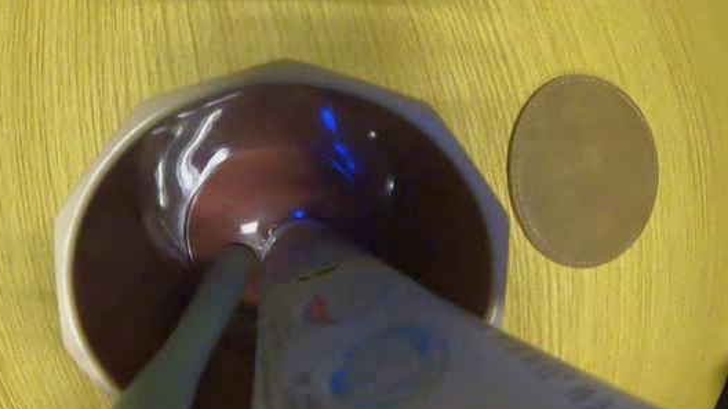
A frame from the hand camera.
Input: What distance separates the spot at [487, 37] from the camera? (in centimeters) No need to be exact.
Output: 23 cm
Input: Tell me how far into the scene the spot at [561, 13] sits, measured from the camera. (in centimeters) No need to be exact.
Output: 24 cm
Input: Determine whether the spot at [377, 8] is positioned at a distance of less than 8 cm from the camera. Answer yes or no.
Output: no
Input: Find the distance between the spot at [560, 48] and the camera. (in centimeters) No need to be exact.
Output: 24 cm
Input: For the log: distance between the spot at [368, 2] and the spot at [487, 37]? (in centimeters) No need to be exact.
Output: 7 cm
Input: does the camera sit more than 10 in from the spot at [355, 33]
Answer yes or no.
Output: no
